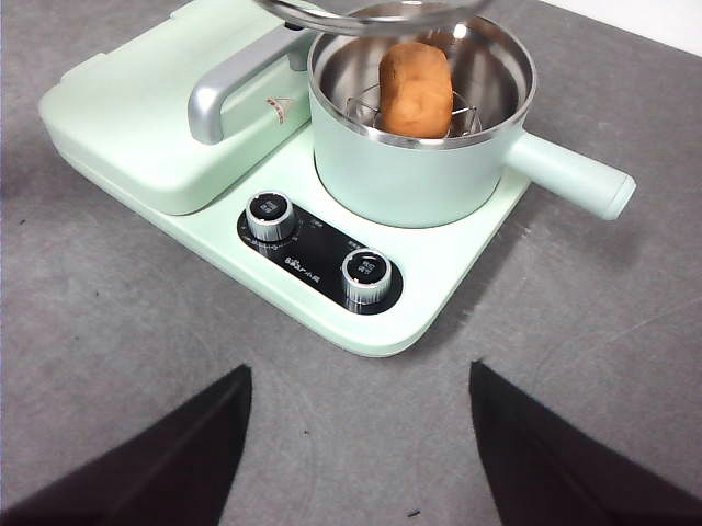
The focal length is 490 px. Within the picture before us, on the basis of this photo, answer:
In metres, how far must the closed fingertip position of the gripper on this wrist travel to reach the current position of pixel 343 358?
0.247

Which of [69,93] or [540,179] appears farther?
[69,93]

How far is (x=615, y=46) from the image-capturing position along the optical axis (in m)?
0.605

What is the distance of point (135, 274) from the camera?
401 mm

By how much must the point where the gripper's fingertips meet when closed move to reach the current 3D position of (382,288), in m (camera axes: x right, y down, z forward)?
(0.014, -0.012, 0.200)

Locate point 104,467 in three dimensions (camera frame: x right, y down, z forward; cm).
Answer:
(-4.0, 3.2, 7.7)

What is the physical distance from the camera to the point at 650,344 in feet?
1.251

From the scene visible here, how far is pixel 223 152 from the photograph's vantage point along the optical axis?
36.3 centimetres

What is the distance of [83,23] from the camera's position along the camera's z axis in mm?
597

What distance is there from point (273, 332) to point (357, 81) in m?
0.201

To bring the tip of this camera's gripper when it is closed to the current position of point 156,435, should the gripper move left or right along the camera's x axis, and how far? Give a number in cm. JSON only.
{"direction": "left", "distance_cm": 3.7}

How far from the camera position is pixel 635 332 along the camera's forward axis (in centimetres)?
38.7

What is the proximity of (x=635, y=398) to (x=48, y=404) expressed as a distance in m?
0.411

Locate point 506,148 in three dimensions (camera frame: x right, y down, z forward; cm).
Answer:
(9.7, -7.5, 32.9)

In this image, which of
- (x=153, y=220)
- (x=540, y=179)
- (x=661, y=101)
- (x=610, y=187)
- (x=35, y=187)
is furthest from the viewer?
(x=661, y=101)

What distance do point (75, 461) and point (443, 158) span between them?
0.306 m

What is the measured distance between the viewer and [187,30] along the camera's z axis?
1.462ft

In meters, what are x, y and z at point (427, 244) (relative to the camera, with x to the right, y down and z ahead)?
(0.049, -0.012, 0.360)

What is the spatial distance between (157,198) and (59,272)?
0.120 m

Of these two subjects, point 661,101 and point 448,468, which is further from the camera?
point 661,101

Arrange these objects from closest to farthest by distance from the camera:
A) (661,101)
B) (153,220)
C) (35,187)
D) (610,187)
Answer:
(610,187) → (153,220) → (35,187) → (661,101)

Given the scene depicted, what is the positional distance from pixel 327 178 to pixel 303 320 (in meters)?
0.111

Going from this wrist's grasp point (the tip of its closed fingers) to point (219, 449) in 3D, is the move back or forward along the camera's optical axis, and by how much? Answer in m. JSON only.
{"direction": "back", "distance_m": 0.023}

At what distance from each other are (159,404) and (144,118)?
21.1cm

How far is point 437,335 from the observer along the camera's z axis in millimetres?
379

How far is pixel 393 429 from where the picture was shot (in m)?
0.339

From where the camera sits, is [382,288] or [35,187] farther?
[35,187]
